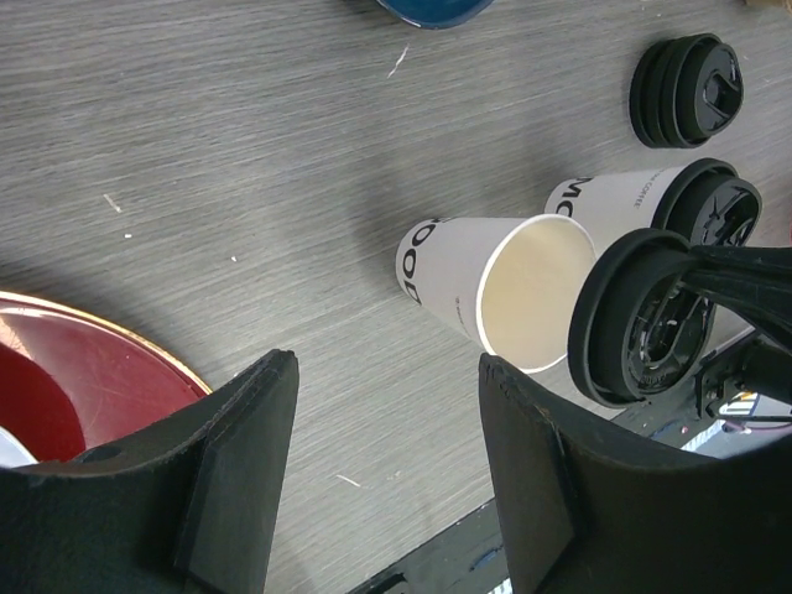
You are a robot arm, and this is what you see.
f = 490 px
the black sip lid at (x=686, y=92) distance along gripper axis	287 millimetres
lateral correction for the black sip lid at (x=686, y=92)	right
